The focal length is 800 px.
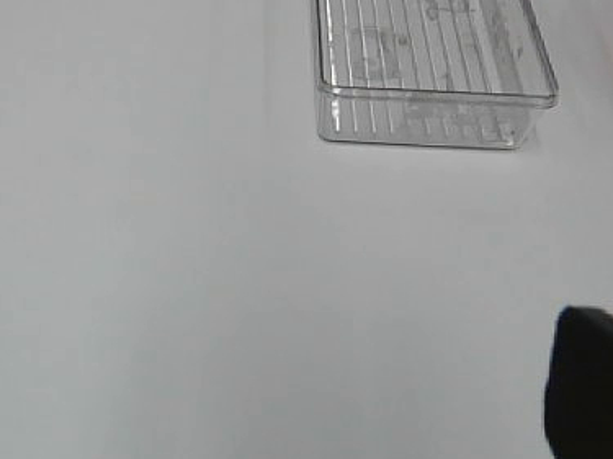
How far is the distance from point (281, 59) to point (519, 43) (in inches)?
5.77

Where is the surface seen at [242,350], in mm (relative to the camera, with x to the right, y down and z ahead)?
(-31, 58, 393)

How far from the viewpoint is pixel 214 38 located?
522 millimetres

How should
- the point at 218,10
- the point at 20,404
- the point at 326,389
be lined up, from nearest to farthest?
the point at 20,404, the point at 326,389, the point at 218,10

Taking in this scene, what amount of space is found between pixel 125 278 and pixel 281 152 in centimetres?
12.3

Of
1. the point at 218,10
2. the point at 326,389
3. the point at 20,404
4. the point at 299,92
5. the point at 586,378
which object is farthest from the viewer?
the point at 218,10

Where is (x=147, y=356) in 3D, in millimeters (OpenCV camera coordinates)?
(-75, 60, 385)

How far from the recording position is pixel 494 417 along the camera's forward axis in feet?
1.284

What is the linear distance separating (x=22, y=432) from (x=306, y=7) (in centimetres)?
33.7

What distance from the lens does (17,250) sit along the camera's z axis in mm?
409

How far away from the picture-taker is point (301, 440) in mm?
371

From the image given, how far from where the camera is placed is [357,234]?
444mm

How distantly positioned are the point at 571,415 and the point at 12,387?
0.996 ft

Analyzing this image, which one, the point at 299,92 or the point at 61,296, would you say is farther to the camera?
the point at 299,92

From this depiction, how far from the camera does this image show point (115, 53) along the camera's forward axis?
0.503m

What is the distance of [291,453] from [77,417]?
0.317 ft

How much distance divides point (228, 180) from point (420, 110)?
0.383 ft

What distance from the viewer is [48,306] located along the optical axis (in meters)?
0.393

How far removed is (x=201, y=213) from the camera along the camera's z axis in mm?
438

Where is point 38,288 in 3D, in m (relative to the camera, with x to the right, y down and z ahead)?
(-0.134, 0.030, 0.398)

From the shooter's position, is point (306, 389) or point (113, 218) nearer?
point (306, 389)

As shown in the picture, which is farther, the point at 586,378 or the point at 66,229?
the point at 66,229

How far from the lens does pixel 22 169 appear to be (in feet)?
1.442
